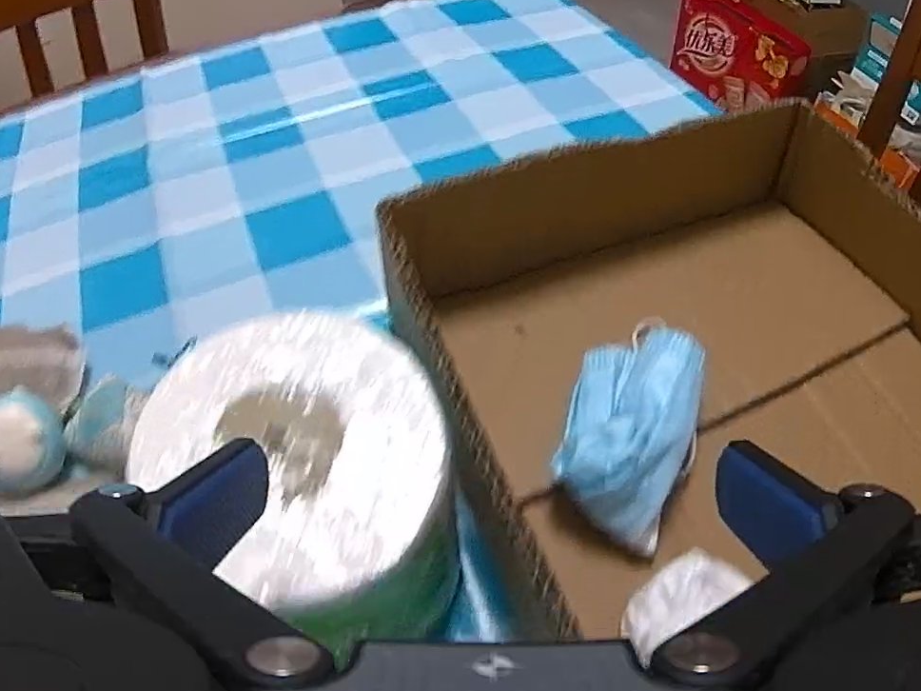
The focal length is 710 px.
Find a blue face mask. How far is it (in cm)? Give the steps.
Position in the image: (630, 427)
Edges: (567, 414), (690, 452)
Apparent span = sqrt((690 - 567)^2 + (452 - 414)^2) = 129 px
Actual span: about 5.1 cm
Depth = focal length * actual span / apparent span = 710 * 5.1 / 129 = 28.1 cm
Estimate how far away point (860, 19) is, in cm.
160.6
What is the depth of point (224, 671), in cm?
5.8
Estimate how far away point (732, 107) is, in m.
1.79
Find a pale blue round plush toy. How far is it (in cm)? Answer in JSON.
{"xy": [16, 431], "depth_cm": 25.2}
